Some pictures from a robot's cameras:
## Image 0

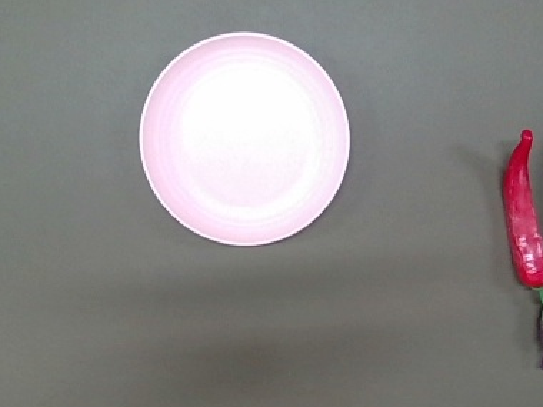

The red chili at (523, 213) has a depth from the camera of 54.1 cm.
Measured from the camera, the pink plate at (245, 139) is 54.7 cm away.
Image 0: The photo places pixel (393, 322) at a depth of 57.0 cm.
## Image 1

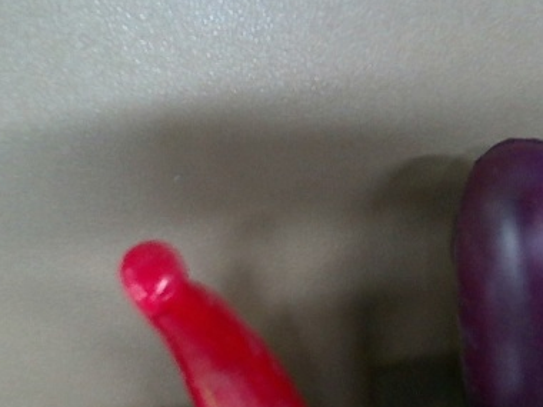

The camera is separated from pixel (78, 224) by 13.6 cm.
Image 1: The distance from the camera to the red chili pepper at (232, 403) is 11.6 cm.
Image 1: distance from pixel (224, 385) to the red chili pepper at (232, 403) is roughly 0.5 cm
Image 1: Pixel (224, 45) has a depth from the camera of 12.9 cm.
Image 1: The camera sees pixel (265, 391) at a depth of 11.9 cm.
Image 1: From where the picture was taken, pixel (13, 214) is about 13.6 cm away.
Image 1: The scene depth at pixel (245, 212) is 13.6 cm.
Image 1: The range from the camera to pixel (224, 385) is 11.4 cm.
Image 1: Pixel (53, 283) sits 13.9 cm from the camera.
